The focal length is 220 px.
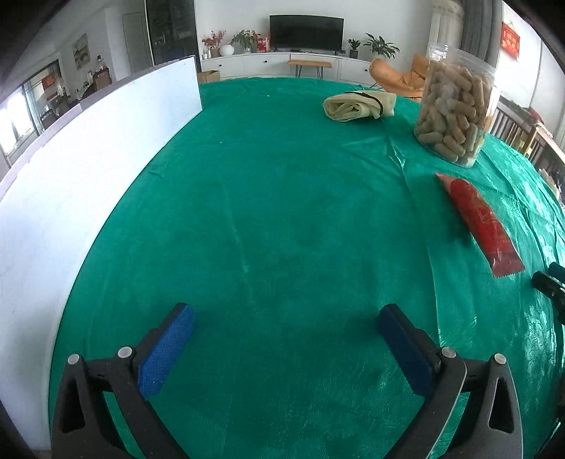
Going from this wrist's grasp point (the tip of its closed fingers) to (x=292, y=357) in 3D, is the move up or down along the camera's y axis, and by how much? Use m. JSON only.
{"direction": "down", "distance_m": 0.026}

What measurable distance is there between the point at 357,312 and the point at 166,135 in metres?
0.299

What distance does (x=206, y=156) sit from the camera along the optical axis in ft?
0.699

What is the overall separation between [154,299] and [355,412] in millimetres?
140

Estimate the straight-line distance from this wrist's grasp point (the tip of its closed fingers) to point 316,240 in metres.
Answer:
0.046

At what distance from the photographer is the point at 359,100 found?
0.738 feet

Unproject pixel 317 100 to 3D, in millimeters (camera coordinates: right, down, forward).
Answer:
(57, -246, 315)

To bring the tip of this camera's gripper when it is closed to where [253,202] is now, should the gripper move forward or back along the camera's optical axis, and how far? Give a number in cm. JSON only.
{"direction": "forward", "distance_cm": 3.9}

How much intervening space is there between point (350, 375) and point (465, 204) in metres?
0.181

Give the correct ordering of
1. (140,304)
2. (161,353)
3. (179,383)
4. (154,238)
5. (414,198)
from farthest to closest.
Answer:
(414,198), (154,238), (140,304), (179,383), (161,353)

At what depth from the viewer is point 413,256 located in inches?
5.50

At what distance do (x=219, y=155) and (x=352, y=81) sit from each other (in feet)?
8.879

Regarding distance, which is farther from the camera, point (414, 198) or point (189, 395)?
point (414, 198)

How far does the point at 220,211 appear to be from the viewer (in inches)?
6.48

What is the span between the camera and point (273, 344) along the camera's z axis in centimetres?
11.0

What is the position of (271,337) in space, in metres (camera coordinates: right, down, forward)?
(-0.007, 0.052, 0.112)

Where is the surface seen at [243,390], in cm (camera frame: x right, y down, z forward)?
(-2.2, 7.7, 9.4)

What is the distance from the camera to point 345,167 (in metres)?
0.197

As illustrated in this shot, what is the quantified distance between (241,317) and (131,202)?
6.49 inches

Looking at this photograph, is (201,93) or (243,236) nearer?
(243,236)

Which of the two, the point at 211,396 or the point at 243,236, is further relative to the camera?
the point at 243,236

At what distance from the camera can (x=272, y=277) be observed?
0.133 m

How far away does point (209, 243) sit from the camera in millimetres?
148

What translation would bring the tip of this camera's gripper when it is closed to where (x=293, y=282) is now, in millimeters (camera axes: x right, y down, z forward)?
(5, -11, 0)

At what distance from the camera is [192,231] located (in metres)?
0.154

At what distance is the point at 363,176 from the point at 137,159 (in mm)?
246

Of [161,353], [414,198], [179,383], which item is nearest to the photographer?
[161,353]
